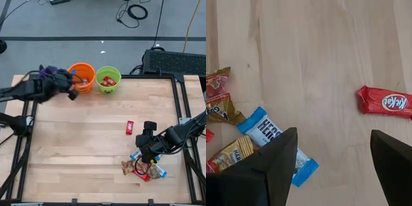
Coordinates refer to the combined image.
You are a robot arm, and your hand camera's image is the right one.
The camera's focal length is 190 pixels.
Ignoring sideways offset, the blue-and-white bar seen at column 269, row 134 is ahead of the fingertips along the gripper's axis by 8.1 centimeters.
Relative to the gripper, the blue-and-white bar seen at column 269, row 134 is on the left.
